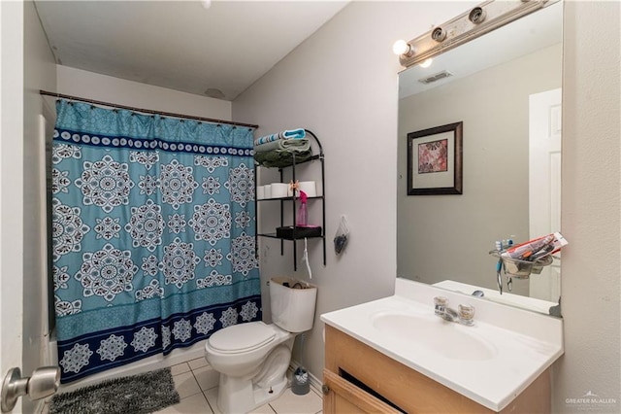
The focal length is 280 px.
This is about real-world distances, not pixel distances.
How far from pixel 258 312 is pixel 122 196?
4.86 ft

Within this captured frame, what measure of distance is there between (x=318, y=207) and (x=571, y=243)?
1.30 meters

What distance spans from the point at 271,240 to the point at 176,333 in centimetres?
105

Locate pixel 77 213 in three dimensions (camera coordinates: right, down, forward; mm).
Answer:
(-1587, 43, 1935)

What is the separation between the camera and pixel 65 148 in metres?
1.89

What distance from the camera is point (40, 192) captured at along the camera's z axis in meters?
1.76

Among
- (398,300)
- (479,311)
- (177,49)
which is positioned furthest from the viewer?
(177,49)

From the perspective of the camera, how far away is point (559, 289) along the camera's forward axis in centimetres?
95

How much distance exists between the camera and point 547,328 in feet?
3.11

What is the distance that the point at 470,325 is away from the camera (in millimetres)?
1107

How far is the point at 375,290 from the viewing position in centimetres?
156

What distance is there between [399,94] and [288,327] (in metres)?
1.57

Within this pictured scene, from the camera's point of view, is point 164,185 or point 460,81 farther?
point 164,185

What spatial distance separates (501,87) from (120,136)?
2.37 metres

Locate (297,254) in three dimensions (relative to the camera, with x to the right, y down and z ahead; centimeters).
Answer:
(-10, 35, 213)

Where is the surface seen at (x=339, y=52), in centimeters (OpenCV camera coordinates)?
(18, -96, 177)

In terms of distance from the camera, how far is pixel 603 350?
847 mm

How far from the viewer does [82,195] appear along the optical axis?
6.42ft

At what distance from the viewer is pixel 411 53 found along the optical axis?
4.37 ft

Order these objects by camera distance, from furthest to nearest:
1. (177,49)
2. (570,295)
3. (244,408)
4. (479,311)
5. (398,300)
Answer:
(177,49) > (244,408) > (398,300) > (479,311) > (570,295)

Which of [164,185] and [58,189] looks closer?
[58,189]

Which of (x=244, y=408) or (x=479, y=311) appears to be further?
(x=244, y=408)

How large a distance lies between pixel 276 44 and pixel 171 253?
5.85 ft
